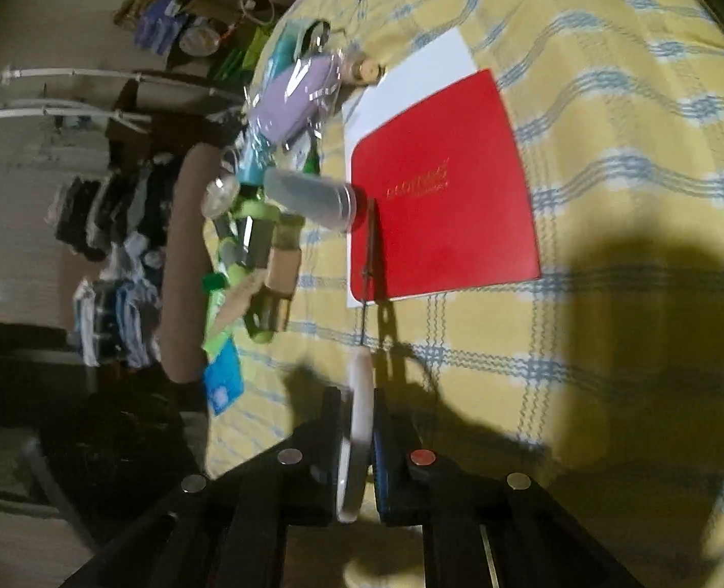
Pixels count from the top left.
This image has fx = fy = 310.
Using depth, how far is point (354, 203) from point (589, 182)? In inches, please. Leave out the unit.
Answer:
4.6
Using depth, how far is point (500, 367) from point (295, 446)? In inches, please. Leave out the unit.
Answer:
2.9
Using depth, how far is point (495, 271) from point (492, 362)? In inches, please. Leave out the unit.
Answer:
1.3
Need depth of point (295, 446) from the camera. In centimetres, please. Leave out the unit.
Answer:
8.1
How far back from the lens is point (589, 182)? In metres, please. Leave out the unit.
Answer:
0.076
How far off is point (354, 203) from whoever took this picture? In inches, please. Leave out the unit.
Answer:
6.5
